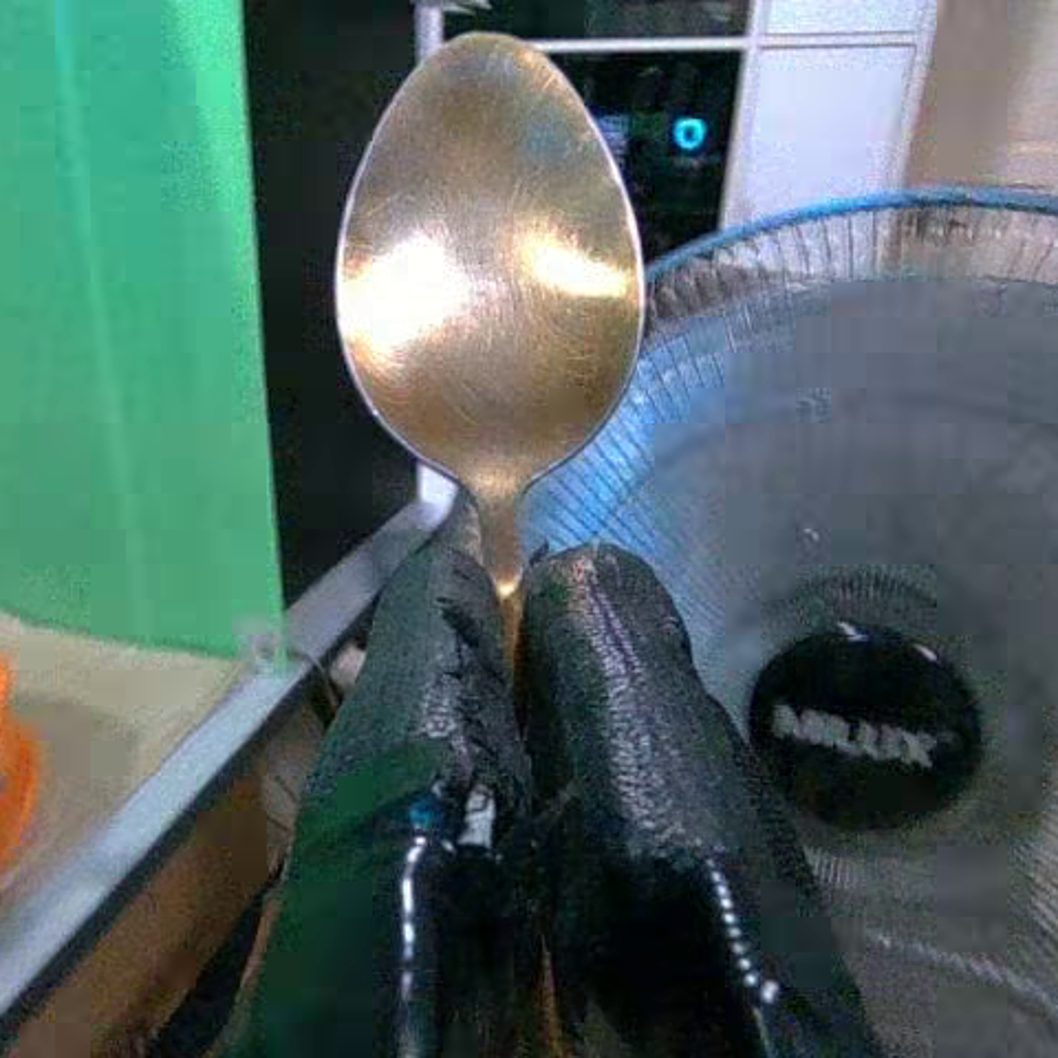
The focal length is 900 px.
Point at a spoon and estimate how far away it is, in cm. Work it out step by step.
Location: (494, 265)
Edges: (339, 253), (624, 386)
Size in pixels = √((624 − 339)² + (386 − 253)²) = 315 px
Actual size ≈ 4.2 cm
Distance from the camera = focal length × actual size ÷ size in pixels = 900 × 4.2 ÷ 315 = 12.0 cm
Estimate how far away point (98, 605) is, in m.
0.442
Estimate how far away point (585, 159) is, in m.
0.115
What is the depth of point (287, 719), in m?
0.430
